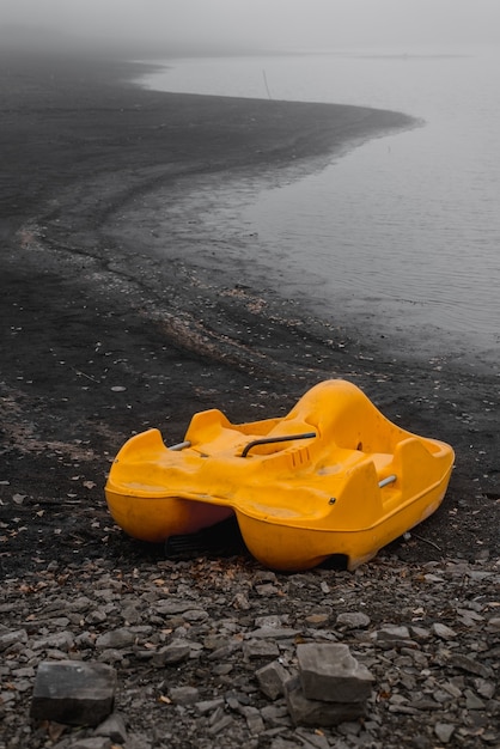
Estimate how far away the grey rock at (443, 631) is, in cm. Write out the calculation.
Endpoints: (432, 625), (455, 637)
Actual size ~ 13.5 cm
Size in the image = sqrt((455 - 432)**2 + (637 - 625)**2) = 26 px
Focal length ~ 1010 px
Depth = focal length * actual size / size in the image = 1010 * 13.5 / 26 = 524.4 cm
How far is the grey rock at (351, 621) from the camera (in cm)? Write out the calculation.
Endpoints: (336, 621), (370, 619)
Actual size ~ 18.2 cm
Size in the image = sqrt((370 - 336)**2 + (621 - 619)**2) = 34 px
Depth = focal length * actual size / size in the image = 1010 * 18.2 / 34 = 540.6 cm
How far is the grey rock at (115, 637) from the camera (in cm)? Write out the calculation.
Endpoints: (95, 644), (135, 635)
Actual size ~ 20.6 cm
Size in the image = sqrt((135 - 95)**2 + (644 - 635)**2) = 41 px
Depth = focal length * actual size / size in the image = 1010 * 20.6 / 41 = 507.5 cm
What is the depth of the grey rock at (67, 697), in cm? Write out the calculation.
Endpoints: (32, 695), (115, 694)
Actual size ~ 35.5 cm
Size in the image = sqrt((115 - 32)**2 + (695 - 694)**2) = 83 px
Depth = focal length * actual size / size in the image = 1010 * 35.5 / 83 = 432.0 cm
